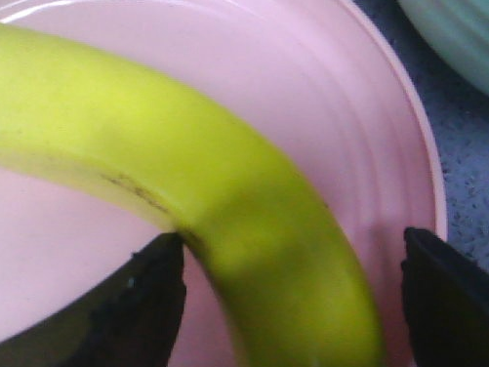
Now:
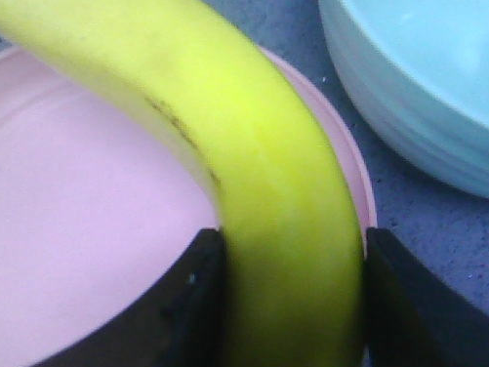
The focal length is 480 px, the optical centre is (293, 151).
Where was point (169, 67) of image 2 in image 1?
moved
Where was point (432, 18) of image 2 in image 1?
out of view
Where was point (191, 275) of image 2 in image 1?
on the gripper
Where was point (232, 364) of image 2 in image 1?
on the gripper
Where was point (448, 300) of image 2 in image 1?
on the gripper
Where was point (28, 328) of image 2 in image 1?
out of view
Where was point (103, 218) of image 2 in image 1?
hidden
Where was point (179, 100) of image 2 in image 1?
moved
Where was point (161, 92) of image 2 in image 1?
moved
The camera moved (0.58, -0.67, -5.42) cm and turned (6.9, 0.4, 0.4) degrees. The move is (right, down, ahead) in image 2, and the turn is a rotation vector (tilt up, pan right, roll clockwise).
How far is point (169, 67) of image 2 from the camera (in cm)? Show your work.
Same point in image 1: it moved, so can't triangulate
Depth ≈ 10.4 cm
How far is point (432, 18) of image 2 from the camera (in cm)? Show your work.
Same point in image 1: out of view, so can't triangulate
Depth ≈ 25.8 cm
